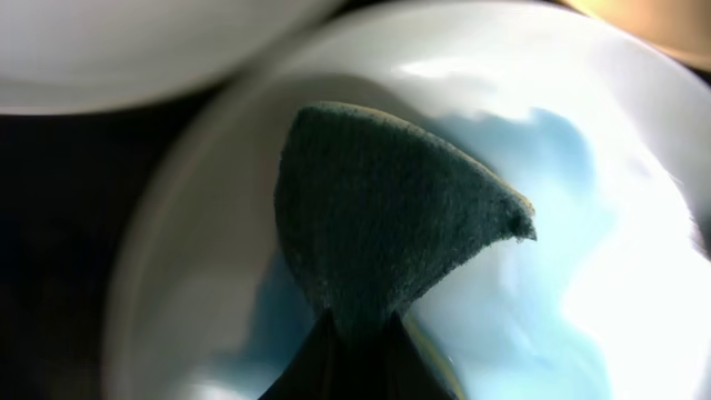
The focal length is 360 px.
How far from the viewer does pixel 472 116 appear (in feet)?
0.364

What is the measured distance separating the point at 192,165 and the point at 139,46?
0.125ft

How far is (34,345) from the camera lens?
0.102 m

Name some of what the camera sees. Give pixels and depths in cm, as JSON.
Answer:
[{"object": "dark teal sponge", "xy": [383, 222], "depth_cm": 7.9}]

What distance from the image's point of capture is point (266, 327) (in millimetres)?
101

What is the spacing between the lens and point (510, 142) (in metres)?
0.112

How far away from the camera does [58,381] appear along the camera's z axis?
10.3 cm

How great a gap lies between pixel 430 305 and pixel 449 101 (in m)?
0.063

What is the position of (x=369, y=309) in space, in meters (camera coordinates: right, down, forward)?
(0.002, 0.023, 0.077)

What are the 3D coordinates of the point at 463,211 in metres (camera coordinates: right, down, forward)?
(0.024, 0.002, 0.082)

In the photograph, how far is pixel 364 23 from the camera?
0.105 metres

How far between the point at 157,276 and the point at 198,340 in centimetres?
2.1

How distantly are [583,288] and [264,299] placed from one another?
100 mm

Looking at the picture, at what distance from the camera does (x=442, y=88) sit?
11.0 cm

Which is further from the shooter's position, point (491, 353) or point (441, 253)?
point (491, 353)

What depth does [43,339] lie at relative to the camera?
0.103 metres

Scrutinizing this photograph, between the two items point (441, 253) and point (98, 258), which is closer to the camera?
point (441, 253)
